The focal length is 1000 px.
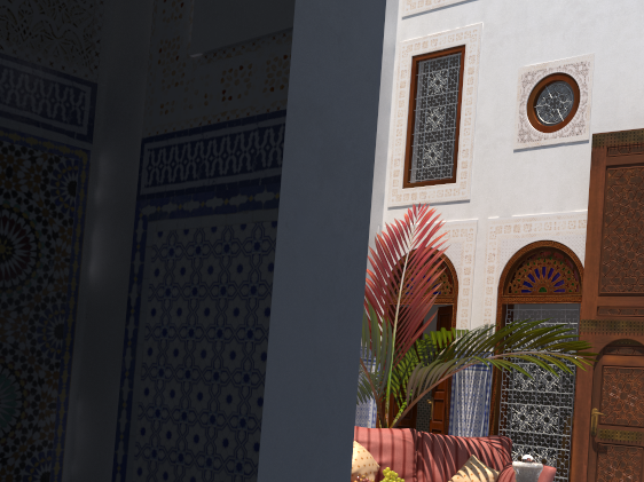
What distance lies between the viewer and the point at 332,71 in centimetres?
116

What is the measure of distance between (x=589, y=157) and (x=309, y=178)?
5448 mm

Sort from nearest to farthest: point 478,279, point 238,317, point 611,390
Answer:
point 238,317
point 611,390
point 478,279

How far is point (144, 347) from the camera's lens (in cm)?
146

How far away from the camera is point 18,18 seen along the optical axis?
156 centimetres

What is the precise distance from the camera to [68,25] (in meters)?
1.62

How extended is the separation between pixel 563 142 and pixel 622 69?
556 mm

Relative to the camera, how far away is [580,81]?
6424mm

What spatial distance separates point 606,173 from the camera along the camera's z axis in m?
6.07

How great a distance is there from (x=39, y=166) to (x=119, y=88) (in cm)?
18

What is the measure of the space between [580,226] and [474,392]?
1.28 metres

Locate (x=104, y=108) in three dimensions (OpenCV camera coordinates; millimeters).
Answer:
(-350, -212, 1650)

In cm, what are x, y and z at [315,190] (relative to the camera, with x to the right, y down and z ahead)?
(-1, -5, 113)

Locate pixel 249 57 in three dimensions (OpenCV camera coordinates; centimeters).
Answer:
(-10, -25, 139)

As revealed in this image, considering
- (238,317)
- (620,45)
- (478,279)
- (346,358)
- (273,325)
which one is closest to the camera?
(273,325)

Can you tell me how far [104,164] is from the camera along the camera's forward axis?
64.0 inches

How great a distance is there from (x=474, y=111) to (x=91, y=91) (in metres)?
5.54

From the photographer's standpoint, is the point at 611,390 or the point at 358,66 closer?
the point at 358,66

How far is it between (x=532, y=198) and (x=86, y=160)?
17.1 feet

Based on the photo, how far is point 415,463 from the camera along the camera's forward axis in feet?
18.0

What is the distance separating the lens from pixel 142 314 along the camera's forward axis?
1.47 m

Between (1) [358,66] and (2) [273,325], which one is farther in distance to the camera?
(1) [358,66]

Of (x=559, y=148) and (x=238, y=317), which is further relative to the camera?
(x=559, y=148)
